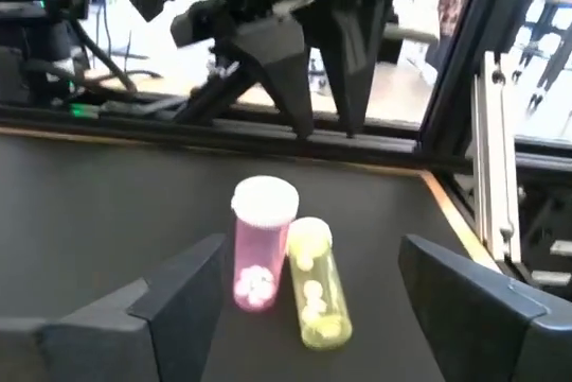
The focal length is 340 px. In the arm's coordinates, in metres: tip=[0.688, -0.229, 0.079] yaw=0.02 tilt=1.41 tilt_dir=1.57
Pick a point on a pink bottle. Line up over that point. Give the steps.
Pink bottle: at (265, 201)
Where the gripper would land: (284, 381)
Gap right in the image ≈ -0.016 m
Gap up in the image ≈ 0.036 m
Image right, in the arm's axes = (cos(yaw), sin(yaw)) = (cos(0.02), sin(0.02)) = (1.000, 0.020)
Image up, in the arm's axes = (-sin(yaw), cos(yaw)) = (-0.020, 1.000)
Move = gap right · image right + gap up · image up = -0.016 · (1.000, 0.020) + 0.036 · (-0.020, 1.000) = (-0.017, 0.036) m
Goal = tip + move = (0.688, -0.229) + (-0.017, 0.036) = (0.671, -0.193) m
Distance to move = √((-0.017)² + 0.036²) = 0.040 m
Lined up before the move (within 0.02 m)? 0.040 ≥ 0.02, so no
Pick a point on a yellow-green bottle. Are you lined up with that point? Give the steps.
Yellow-green bottle: at (319, 297)
Where the gripper would land: (284, 381)
Gap right in the image ≈ 0.014 m
Gap up in the image ≈ 0.031 m
Image right, in the arm's axes = (cos(yaw), sin(yaw)) = (cos(0.02), sin(0.02)) = (1.000, 0.020)
Image up, in the arm's axes = (-sin(yaw), cos(yaw)) = (-0.020, 1.000)
Move = gap right · image right + gap up · image up = 0.014 · (1.000, 0.020) + 0.031 · (-0.020, 1.000) = (0.013, 0.031) m
Goal = tip + move = (0.688, -0.229) + (0.013, 0.031) = (0.701, -0.198) m
Distance to move = √(0.013² + 0.031²) = 0.034 m
Lined up (within 0.02 m)? 0.034 ≥ 0.02, so no
